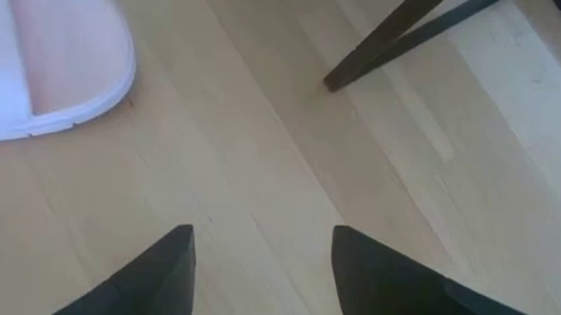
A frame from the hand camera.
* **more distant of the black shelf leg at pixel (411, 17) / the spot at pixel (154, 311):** black shelf leg at pixel (411, 17)
